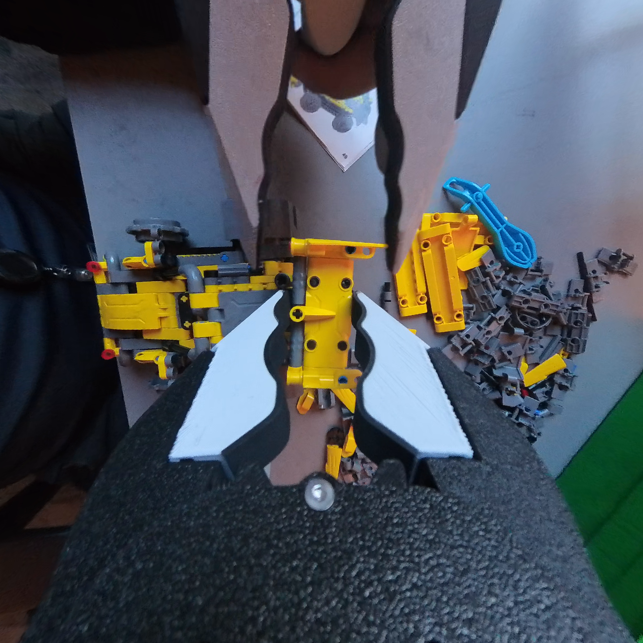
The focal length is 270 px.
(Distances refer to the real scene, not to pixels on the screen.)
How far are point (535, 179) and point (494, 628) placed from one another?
29.8 cm

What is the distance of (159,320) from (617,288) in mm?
385

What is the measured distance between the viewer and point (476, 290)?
23.1cm

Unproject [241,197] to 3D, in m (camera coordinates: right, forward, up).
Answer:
(-0.032, 0.109, 0.050)

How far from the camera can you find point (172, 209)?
0.220 meters

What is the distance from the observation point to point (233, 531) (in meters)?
0.046

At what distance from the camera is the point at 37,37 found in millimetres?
186

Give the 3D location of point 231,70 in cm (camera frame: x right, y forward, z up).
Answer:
(-3.1, 9.1, 8.5)

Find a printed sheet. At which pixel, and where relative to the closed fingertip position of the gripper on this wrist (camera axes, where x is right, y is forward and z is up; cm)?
(344,132), offset (1.9, 6.4, 13.8)

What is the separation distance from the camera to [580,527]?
230 millimetres

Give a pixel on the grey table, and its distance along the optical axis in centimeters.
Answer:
[139, 156], 21.3 centimeters

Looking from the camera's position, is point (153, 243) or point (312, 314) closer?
point (312, 314)

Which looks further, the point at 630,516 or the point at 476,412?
the point at 630,516

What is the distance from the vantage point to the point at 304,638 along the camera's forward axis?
3.6 centimetres

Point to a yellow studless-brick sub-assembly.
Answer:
(325,334)

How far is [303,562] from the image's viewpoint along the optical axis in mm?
43

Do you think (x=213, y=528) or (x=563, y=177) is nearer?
(x=213, y=528)

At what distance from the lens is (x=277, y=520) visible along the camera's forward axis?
0.157ft

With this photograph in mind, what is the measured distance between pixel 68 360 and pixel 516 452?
1.116 ft

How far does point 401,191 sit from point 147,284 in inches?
6.62
